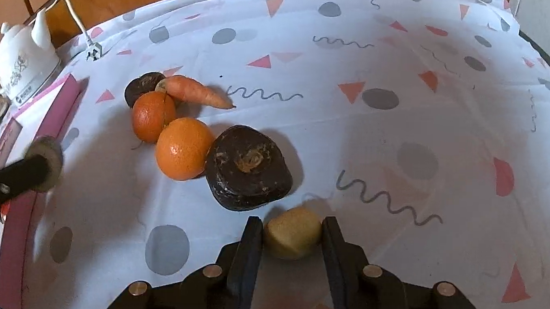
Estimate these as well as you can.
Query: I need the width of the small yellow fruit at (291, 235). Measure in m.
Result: 0.028
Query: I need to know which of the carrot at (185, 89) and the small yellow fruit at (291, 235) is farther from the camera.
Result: carrot
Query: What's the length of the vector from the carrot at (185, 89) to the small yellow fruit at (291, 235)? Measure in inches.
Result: 5.4
